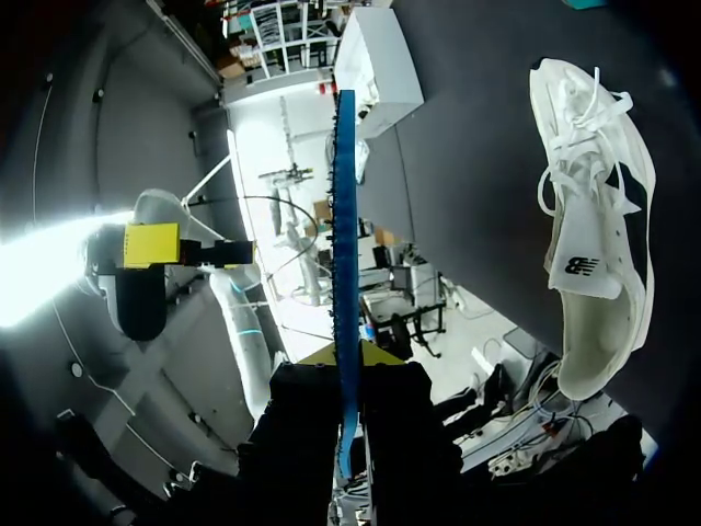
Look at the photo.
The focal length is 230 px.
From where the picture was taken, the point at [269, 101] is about 3.855 m away.
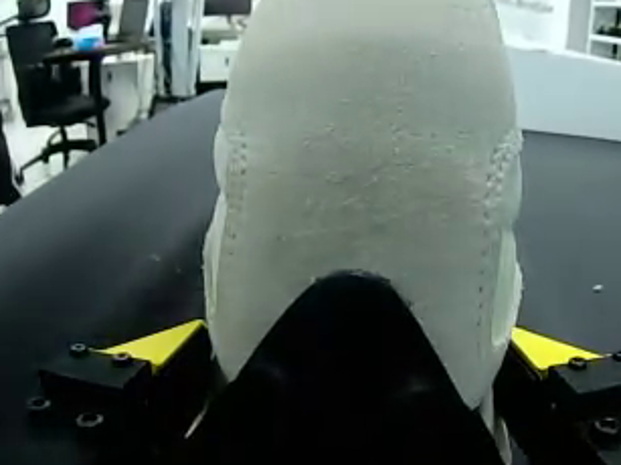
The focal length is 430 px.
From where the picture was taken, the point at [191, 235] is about 0.220 m away.
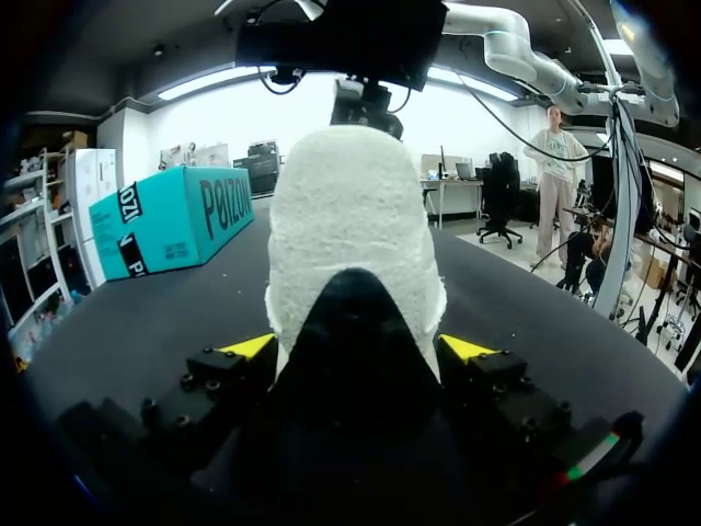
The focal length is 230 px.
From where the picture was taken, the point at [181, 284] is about 0.245 m away.
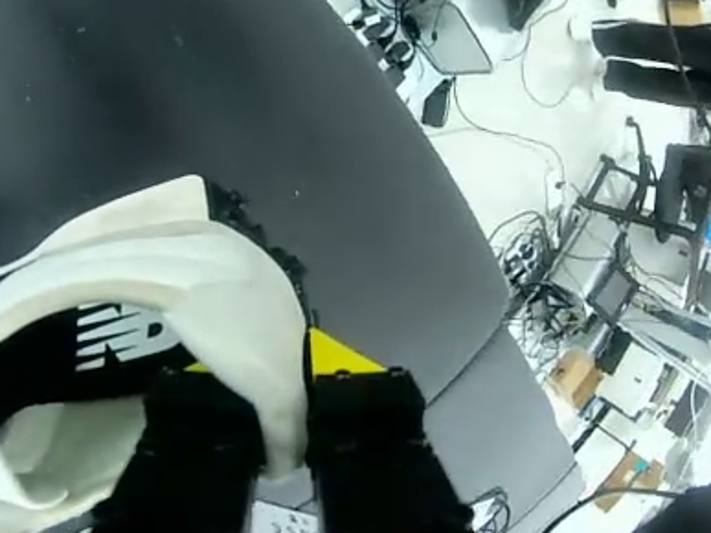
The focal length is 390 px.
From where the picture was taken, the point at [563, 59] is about 1.418 m away.
